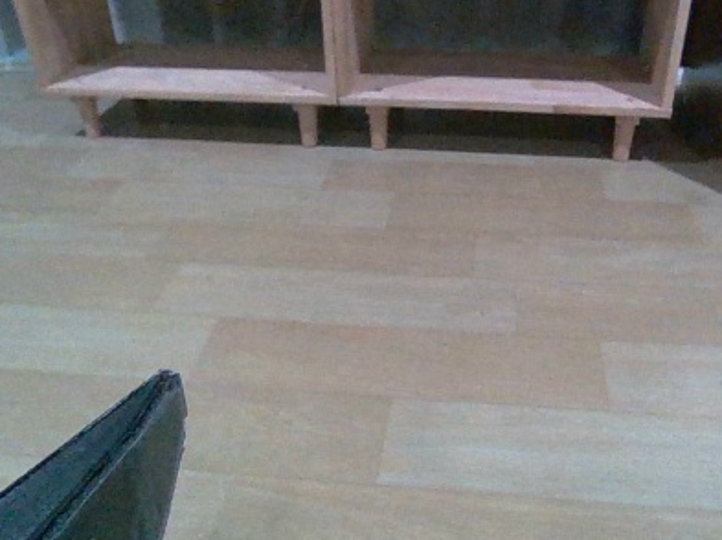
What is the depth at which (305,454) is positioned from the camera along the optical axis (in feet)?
2.539

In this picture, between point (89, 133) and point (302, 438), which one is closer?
point (302, 438)

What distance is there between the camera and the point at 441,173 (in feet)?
4.063

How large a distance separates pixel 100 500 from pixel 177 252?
3.373 ft

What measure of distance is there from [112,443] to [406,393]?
0.765 metres

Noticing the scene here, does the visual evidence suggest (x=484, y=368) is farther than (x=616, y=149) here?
No

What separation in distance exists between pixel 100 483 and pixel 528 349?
0.839 metres

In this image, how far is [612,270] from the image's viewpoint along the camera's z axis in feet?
3.269

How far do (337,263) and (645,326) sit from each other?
1.394 feet

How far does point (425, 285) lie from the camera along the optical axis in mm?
993

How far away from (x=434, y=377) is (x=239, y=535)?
28.0 centimetres

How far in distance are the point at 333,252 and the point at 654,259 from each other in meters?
0.459

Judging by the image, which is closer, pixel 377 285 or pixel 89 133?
pixel 377 285

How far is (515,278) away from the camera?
99.8cm

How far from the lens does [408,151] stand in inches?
52.23

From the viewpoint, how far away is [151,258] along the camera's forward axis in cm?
107.1

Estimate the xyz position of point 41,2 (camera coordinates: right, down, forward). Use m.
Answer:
(-0.577, -0.484, 1.340)

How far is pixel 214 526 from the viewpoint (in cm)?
70.8

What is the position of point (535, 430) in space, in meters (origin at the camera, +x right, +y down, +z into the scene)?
(0.188, 0.173, 0.783)

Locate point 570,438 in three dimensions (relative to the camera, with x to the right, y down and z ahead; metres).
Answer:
(0.223, 0.179, 0.771)

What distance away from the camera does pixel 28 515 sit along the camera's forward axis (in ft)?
0.248

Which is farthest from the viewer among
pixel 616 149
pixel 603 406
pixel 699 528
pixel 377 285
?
pixel 616 149

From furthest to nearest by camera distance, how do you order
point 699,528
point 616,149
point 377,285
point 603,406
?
point 616,149 > point 377,285 > point 603,406 > point 699,528
